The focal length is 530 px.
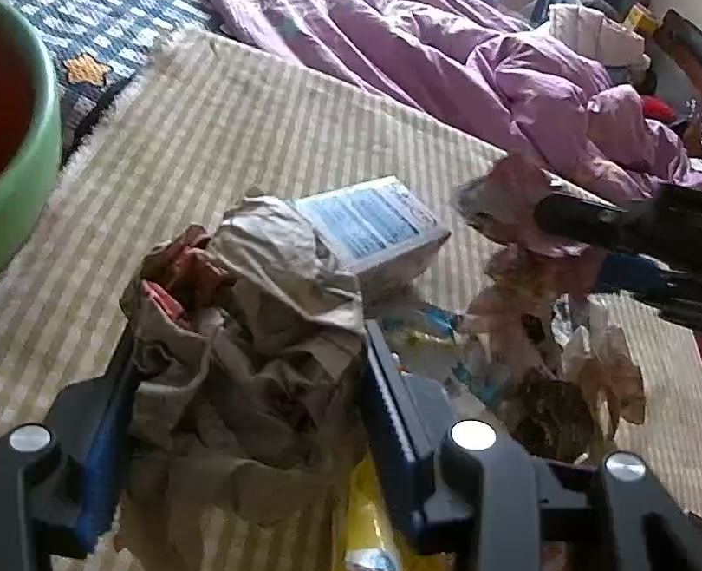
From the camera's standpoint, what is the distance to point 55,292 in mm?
211

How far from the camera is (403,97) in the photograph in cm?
107.4

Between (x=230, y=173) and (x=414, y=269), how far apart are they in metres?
0.123

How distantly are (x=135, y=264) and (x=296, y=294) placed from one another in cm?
15.8

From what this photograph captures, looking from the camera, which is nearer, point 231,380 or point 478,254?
point 231,380

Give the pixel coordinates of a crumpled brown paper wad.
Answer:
[258,333]

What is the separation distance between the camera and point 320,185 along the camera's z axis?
0.337 metres

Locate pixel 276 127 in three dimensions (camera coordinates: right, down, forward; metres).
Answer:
(-0.049, -0.107, 0.350)

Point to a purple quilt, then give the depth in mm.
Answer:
[431,29], 1312 mm

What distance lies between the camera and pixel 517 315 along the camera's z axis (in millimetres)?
257

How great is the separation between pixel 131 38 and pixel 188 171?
78.3cm

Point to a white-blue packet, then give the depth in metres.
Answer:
(371, 219), 0.278 metres

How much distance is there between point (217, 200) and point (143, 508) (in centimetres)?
21.4

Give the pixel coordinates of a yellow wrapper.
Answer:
(379, 559)

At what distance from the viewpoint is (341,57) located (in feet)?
3.632

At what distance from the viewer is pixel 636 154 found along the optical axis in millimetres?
1203

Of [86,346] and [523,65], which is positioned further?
[523,65]

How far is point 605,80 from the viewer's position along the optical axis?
1.338 metres

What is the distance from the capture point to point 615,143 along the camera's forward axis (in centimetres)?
117.0

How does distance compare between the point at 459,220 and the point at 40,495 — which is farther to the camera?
the point at 459,220

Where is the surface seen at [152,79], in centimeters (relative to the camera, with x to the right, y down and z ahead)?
(-13.2, -13.8, 32.3)
